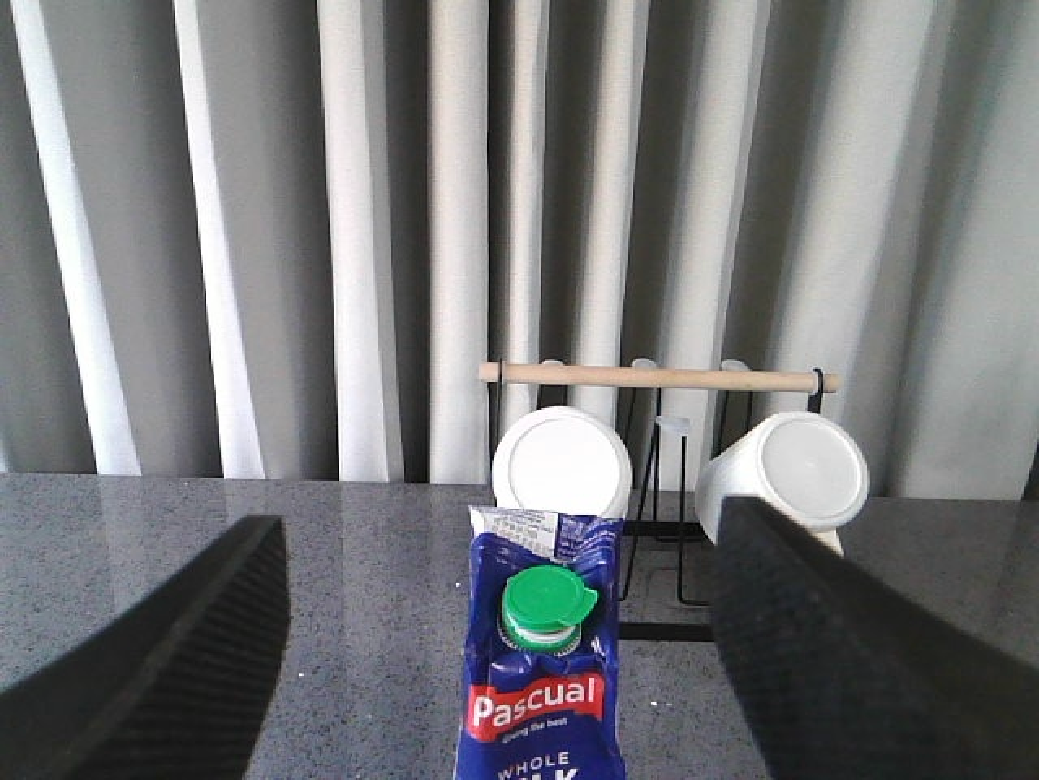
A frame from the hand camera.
- Let's figure out how wide the green round cap is. Roughly is fine.
- 3 centimeters.
